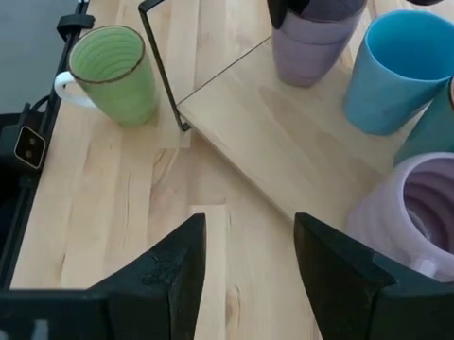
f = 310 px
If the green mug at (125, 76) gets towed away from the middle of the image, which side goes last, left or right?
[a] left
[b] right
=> [b]
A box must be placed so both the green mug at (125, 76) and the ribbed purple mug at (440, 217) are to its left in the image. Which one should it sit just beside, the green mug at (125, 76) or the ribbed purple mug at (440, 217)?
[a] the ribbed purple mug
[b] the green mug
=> [a]
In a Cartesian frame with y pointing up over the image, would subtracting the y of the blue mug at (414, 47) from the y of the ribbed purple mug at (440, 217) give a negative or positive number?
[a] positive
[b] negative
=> [b]
